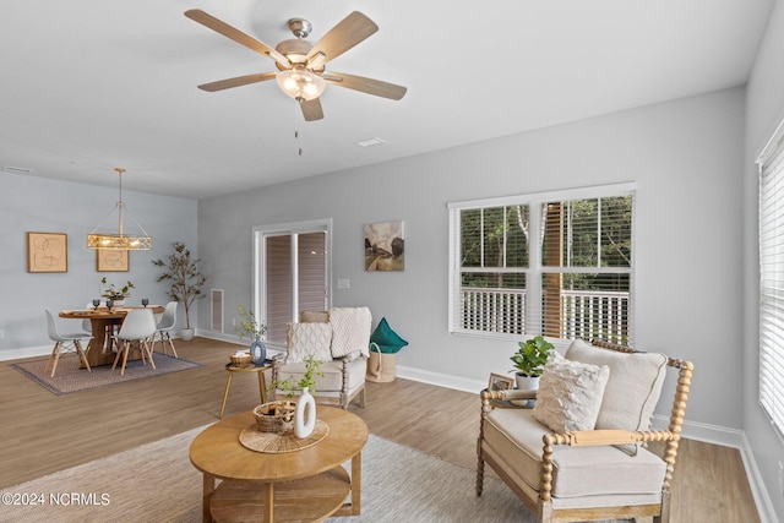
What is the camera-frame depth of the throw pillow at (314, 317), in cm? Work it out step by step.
Edges: (299, 316), (329, 316)
True span parallel to the image plane: about 31.1 cm
Span in the image = 329 - 299 = 30 px
Focal length: about 400 px
Depth = focal length * true span / span in the image = 400 * 31.1 / 30 = 414.7 cm
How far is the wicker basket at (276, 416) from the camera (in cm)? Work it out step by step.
Edges: (253, 414), (294, 414)
True span parallel to the image plane: about 22.3 cm
Span in the image = 294 - 253 = 41 px
Depth = focal length * true span / span in the image = 400 * 22.3 / 41 = 217.6 cm
